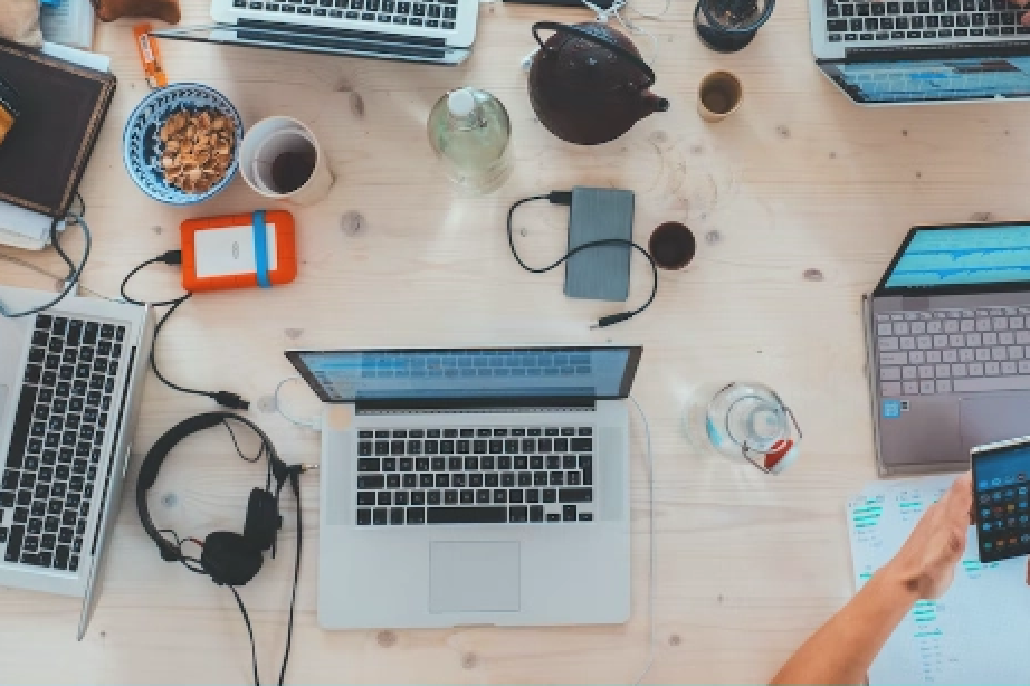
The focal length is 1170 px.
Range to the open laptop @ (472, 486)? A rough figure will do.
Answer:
Its depth is about 1.3 meters.
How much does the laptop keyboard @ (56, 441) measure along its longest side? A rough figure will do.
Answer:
0.3 meters end to end.
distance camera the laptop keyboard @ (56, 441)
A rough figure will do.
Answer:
I'd estimate 1.3 meters.
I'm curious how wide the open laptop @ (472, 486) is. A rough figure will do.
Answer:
Approximately 0.3 meters.
